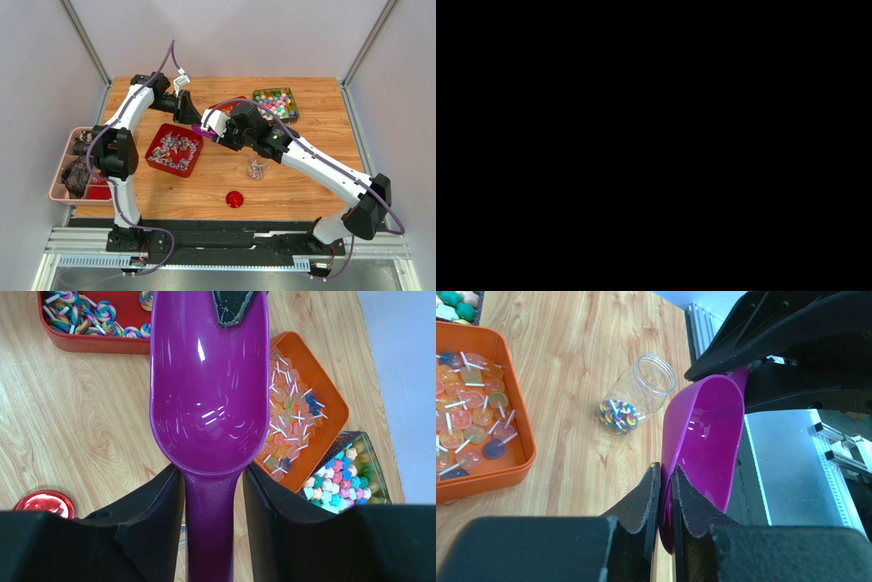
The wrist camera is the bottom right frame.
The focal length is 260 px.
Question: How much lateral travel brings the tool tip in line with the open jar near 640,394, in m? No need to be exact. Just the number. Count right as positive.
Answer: -0.04

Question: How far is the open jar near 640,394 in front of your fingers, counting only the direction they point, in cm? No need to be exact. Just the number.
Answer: 20

